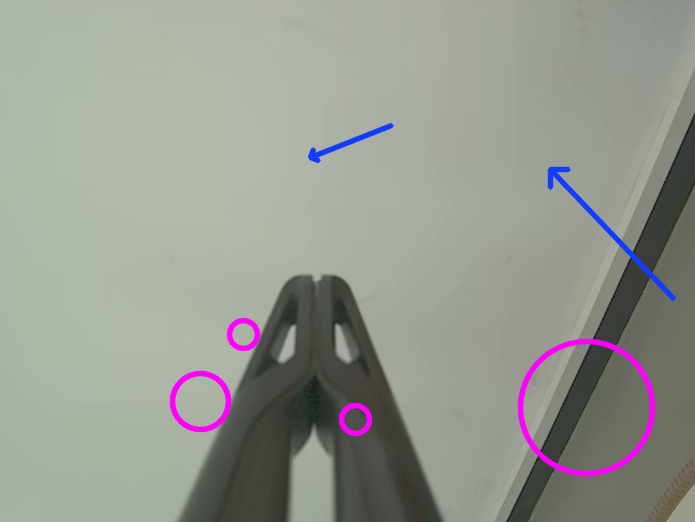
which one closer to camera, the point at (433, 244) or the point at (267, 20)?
point at (267, 20)
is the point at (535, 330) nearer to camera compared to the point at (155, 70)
No
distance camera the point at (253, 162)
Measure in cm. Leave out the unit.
58.2
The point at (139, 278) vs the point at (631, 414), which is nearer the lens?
point at (139, 278)
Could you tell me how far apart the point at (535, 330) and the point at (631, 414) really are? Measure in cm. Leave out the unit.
17.0
